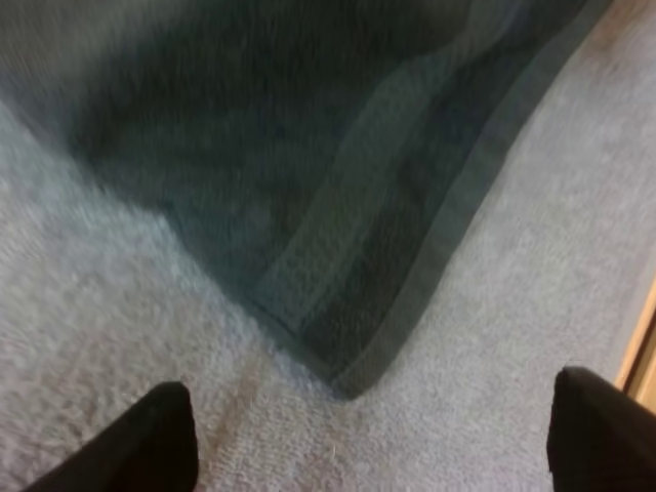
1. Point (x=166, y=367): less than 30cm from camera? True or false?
True
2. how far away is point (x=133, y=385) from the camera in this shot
22cm
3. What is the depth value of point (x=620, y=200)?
28cm
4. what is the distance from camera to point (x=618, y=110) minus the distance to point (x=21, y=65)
6cm
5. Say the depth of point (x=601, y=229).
28cm
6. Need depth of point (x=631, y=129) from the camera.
29cm
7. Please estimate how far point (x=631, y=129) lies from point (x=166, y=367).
23cm
